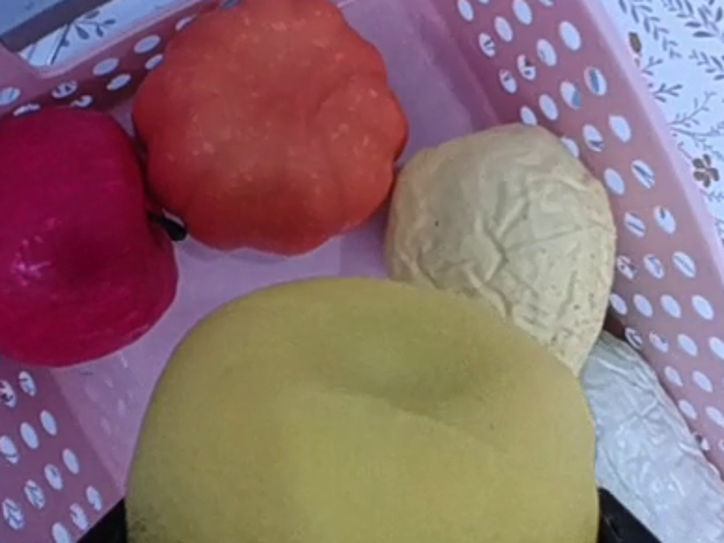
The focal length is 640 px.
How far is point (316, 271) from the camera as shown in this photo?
0.727 ft

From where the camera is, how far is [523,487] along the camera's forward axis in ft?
0.237

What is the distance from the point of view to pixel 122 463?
0.707 feet

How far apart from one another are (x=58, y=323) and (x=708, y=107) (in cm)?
26.7

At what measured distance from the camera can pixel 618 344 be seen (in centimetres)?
20.7

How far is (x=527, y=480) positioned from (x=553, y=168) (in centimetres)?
11.1

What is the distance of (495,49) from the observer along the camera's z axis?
0.677ft

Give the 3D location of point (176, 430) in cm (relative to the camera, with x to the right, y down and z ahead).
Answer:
(-2.3, 2.0, 7.5)

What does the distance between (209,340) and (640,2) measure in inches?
9.78

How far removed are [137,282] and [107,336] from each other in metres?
0.018

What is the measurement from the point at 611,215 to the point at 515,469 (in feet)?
0.401

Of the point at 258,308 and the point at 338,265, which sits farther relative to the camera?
the point at 338,265

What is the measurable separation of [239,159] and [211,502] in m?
0.108

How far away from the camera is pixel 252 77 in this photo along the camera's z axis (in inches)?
6.41

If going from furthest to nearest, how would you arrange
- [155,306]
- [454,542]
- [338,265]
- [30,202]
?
[338,265], [155,306], [30,202], [454,542]

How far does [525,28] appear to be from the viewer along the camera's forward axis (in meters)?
0.183

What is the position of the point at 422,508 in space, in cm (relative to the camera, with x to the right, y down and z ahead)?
(0.7, 2.6, 6.8)

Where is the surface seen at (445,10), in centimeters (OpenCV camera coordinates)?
(3.1, -9.7, 22.2)

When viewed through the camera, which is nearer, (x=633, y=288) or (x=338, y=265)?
(x=633, y=288)

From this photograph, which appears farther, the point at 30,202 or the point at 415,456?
the point at 30,202

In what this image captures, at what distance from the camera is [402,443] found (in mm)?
72

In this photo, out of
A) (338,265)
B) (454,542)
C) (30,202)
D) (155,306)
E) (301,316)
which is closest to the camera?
(454,542)

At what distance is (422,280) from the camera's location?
0.174 meters
